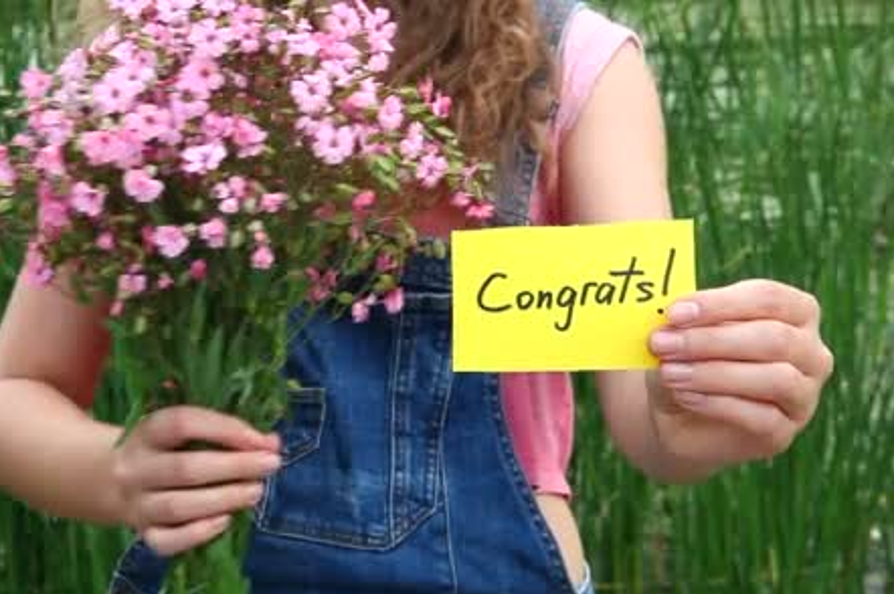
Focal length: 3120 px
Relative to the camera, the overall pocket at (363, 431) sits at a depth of 1.95 metres.
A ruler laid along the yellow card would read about 0.14 metres.
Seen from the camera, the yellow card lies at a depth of 1.72 metres.
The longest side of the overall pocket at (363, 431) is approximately 0.16 metres.
